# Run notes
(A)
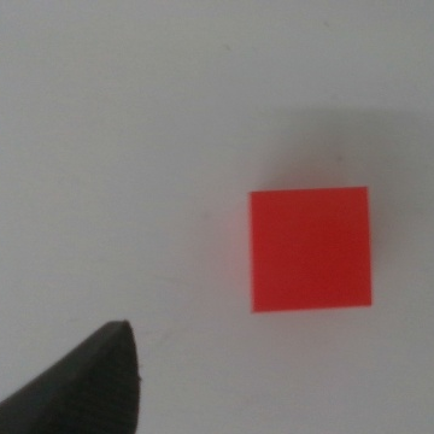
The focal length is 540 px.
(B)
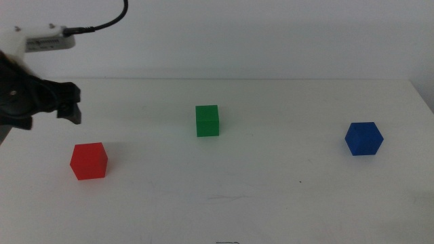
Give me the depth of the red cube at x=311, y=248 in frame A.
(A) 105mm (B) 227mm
B
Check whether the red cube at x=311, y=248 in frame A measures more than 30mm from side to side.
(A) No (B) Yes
B
